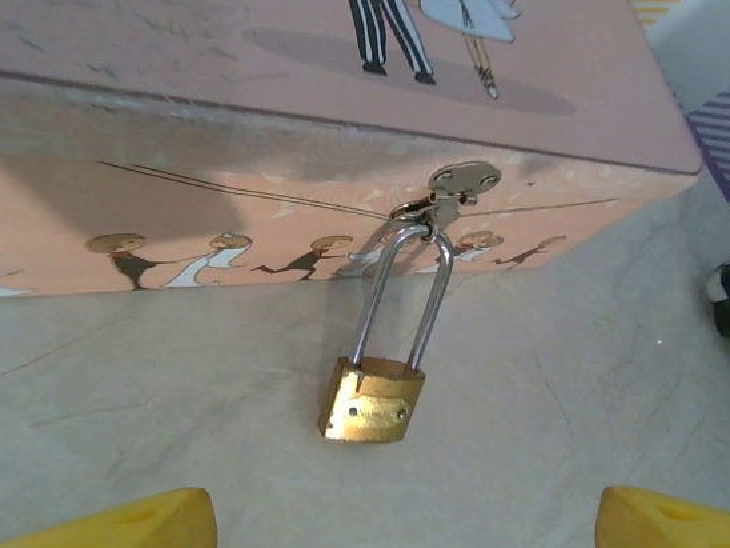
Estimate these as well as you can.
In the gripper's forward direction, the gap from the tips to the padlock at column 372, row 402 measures 7 cm.
